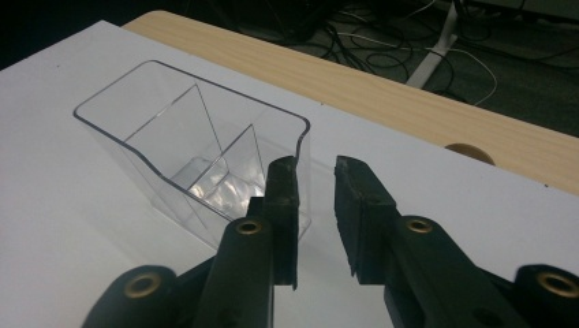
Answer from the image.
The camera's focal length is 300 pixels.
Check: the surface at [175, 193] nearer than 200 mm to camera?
yes
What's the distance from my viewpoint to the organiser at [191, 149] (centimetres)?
21.8 cm
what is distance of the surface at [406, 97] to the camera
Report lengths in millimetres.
336 mm
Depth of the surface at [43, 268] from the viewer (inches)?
8.6 in
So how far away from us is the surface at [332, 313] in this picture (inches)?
7.3 in
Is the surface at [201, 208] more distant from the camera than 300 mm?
no
